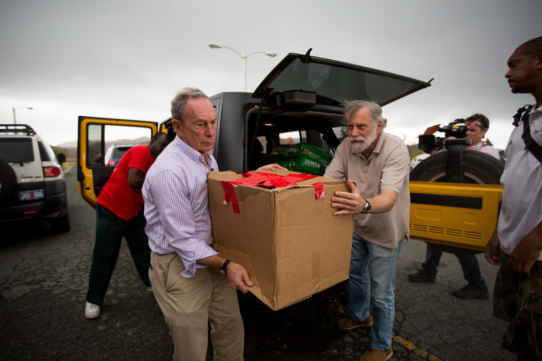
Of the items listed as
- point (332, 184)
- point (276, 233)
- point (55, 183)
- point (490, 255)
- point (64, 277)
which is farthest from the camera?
point (55, 183)

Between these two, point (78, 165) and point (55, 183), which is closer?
point (78, 165)

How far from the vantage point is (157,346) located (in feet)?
7.11

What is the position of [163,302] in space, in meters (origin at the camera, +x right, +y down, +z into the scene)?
(-0.59, 0.67, 1.45)

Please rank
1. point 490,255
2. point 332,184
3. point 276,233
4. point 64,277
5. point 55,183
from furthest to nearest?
point 55,183
point 64,277
point 490,255
point 332,184
point 276,233

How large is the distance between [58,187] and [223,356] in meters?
4.94

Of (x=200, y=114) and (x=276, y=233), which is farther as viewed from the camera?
(x=200, y=114)

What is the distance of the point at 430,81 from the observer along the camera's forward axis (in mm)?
2289

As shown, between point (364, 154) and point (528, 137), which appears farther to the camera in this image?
point (364, 154)

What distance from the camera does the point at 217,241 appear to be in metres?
1.50

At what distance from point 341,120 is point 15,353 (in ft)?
10.8

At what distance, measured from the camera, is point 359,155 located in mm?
1953

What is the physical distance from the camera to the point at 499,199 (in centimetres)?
193

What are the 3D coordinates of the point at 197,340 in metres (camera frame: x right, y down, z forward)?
(-0.40, 0.86, 1.42)

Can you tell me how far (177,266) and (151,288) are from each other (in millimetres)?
1663

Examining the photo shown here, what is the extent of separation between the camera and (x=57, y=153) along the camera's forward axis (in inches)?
292

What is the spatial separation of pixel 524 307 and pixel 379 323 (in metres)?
0.84

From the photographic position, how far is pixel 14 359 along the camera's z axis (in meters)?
2.06

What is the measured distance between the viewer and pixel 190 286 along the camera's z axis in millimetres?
1450

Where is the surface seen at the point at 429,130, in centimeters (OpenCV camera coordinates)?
(213, -67, 355)

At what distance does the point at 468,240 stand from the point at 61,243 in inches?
233

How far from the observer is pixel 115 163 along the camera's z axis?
356 inches

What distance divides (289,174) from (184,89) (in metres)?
0.74
